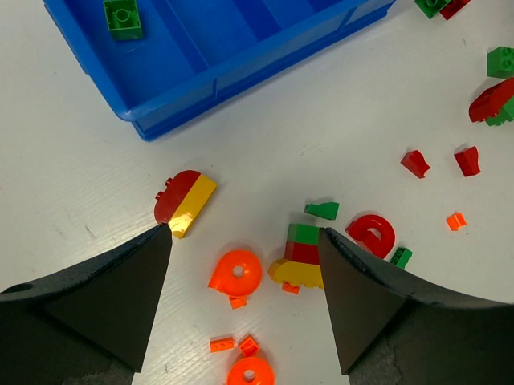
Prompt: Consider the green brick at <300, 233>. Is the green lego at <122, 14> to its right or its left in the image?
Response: left

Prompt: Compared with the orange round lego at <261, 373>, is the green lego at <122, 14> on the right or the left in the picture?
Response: left

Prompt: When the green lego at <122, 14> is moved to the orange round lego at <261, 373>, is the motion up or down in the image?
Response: down

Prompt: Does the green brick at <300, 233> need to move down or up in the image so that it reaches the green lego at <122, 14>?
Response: up

